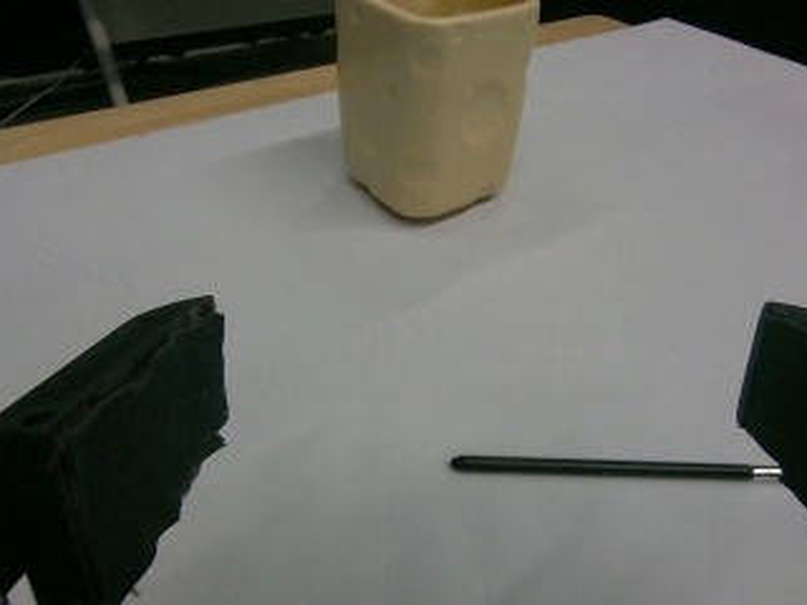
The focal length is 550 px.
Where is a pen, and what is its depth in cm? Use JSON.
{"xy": [611, 467], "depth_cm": 20.7}
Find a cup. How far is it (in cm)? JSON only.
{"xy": [437, 102], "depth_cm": 25.9}
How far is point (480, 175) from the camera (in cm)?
31.1
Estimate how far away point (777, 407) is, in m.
0.08
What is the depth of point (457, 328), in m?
0.26
